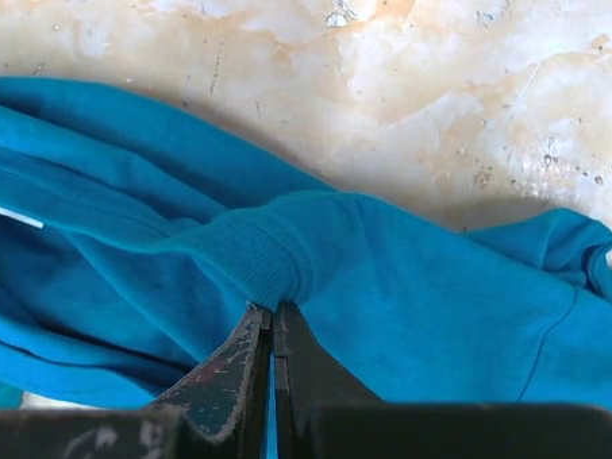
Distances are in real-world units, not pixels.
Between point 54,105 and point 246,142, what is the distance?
0.080 m

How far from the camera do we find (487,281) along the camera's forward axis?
0.639ft

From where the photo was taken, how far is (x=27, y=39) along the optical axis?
241 mm

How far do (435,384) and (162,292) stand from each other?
0.112 m

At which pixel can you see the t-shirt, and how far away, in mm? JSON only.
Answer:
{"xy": [397, 280], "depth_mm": 196}

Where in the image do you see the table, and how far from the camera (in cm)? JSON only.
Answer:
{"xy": [465, 35], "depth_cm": 21.2}

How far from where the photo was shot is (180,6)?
22.7 cm

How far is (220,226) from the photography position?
0.531 ft

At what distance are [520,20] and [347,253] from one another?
0.375 feet

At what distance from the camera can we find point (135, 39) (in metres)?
0.233

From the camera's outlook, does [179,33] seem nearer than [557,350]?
No

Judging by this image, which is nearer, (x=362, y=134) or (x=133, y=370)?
(x=133, y=370)

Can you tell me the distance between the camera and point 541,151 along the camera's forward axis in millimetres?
214

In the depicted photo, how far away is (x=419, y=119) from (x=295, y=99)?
0.052 meters

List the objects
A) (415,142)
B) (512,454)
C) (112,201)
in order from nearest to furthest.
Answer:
1. (512,454)
2. (112,201)
3. (415,142)

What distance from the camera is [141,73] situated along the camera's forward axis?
0.770 feet

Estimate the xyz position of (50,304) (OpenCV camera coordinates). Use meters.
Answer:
(-0.099, 0.029, 0.200)

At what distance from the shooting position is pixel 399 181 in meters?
0.224

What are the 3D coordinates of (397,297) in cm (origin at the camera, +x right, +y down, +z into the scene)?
(3.4, 2.5, 19.8)
